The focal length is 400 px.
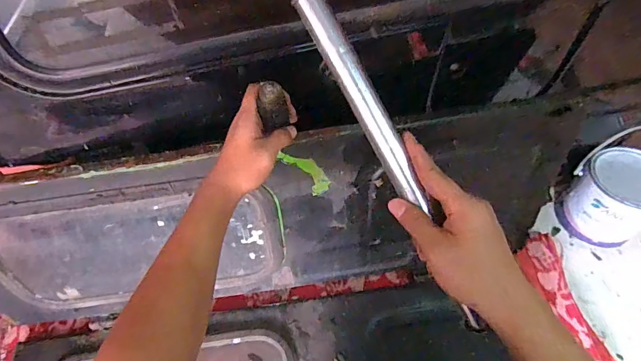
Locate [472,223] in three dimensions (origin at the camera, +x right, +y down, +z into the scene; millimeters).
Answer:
(117, 33, 324)

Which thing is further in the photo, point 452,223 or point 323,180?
point 323,180

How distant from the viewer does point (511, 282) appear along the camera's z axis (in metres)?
0.319

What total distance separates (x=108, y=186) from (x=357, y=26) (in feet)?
1.458

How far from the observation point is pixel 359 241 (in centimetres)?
71.9

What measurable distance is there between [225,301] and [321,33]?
62.3 centimetres

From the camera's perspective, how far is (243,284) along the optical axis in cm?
73.6

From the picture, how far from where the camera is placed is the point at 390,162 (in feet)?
1.162

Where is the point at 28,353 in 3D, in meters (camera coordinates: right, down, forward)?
(-0.544, 0.324, 0.696)

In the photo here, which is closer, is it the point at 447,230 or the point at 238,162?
the point at 447,230

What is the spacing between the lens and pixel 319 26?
1.089 ft

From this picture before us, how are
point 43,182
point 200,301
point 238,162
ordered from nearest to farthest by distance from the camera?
point 200,301 → point 238,162 → point 43,182

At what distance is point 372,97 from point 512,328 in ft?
0.685

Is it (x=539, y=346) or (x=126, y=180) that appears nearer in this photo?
(x=539, y=346)

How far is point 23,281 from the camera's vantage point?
628mm

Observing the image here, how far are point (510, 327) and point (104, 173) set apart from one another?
49.0 cm

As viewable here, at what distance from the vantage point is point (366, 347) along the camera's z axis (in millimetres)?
731

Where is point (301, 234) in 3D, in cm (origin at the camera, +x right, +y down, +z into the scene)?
(-3.5, 9.2, 67.9)

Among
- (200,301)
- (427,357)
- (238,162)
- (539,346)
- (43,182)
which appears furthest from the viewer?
(427,357)

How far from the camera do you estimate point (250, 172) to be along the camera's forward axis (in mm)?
418

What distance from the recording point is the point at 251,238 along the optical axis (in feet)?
2.170

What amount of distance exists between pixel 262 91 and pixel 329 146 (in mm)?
180

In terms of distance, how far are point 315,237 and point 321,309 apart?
6.40 inches
